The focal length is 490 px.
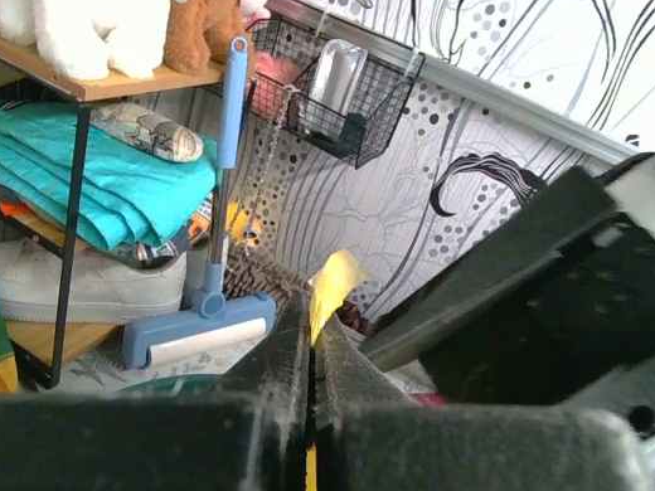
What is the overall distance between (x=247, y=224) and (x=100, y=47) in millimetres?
490

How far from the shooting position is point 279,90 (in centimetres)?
67.5

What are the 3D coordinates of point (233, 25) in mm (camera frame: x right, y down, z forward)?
(-113, -265, 591)

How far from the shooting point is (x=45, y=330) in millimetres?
596

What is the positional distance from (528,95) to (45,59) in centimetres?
60.1

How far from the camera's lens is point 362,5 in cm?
75.6

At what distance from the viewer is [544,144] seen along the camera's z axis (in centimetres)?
71.4

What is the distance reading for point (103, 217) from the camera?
0.483 metres

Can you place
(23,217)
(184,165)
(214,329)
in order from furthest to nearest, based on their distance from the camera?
(214,329) > (184,165) > (23,217)

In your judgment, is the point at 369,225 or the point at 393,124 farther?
the point at 369,225

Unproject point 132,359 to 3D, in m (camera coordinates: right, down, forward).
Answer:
(-0.252, 0.148, 0.624)

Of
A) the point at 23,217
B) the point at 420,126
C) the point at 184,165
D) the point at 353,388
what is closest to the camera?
the point at 353,388

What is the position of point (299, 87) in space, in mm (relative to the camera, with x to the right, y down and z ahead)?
(-39, -216, 675)

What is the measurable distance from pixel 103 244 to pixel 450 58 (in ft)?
1.792

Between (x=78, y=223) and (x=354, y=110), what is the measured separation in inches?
17.03

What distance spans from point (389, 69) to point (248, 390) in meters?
0.728

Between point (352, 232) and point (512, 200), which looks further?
point (352, 232)

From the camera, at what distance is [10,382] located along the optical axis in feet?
1.705

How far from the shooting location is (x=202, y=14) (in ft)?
1.748

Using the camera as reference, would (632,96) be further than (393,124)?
No

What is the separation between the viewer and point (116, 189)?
49.2 centimetres

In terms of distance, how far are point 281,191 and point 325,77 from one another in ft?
1.023

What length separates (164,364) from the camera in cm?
66.2
